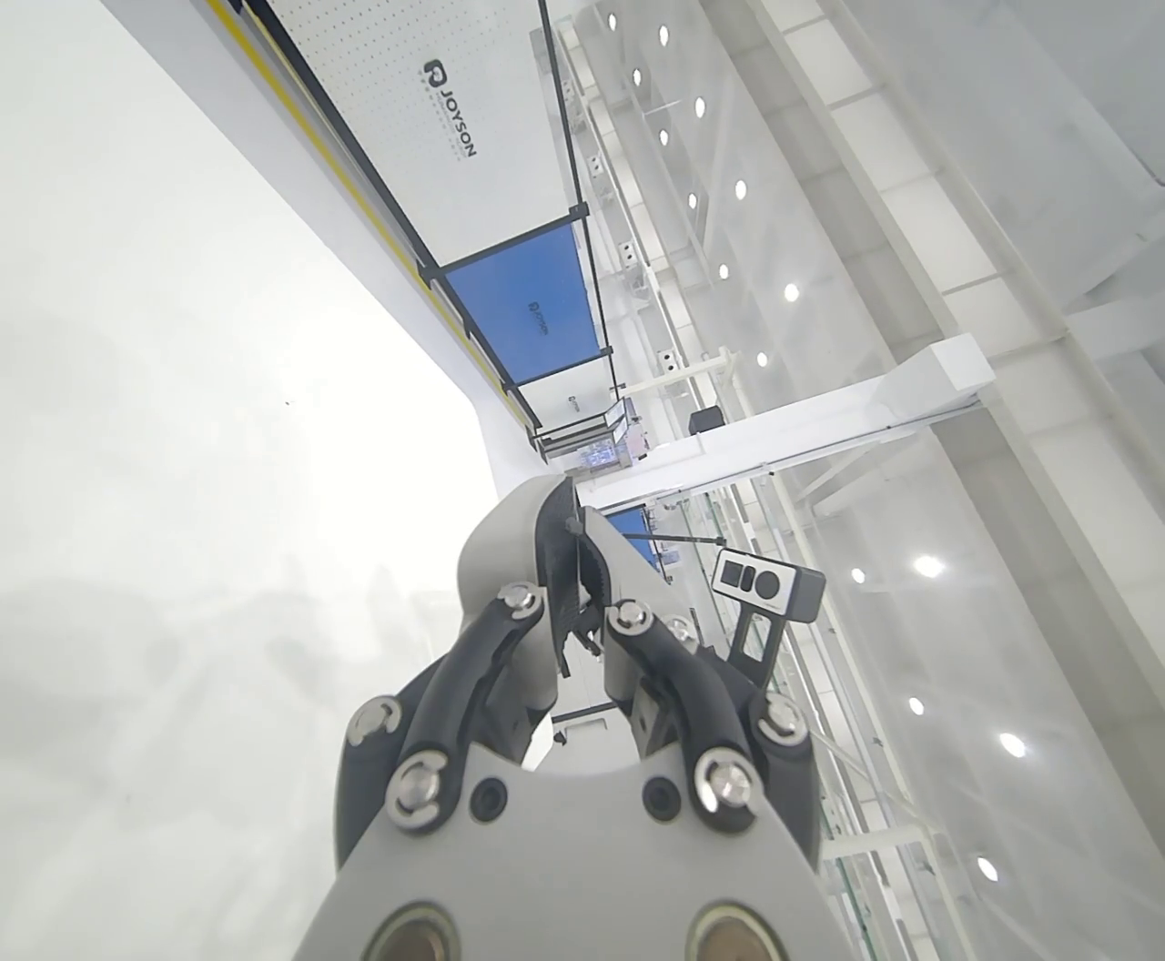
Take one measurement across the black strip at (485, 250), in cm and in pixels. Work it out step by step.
Actual size: about 80.4 cm
Edges: (421, 277), (587, 208)
Size in pixels = sqrt((587 - 421)^2 + (277 - 208)^2) = 180 px
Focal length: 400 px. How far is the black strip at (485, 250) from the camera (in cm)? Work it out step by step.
Distance = focal length * actual size / size in pixels = 400 * 80.4 / 180 = 178.7 cm
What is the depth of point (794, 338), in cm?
406.1
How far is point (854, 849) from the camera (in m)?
3.80
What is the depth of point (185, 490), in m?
0.20
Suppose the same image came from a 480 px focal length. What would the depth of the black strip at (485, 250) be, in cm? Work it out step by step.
Distance = focal length * actual size / size in pixels = 480 * 80.4 / 180 = 214.4 cm
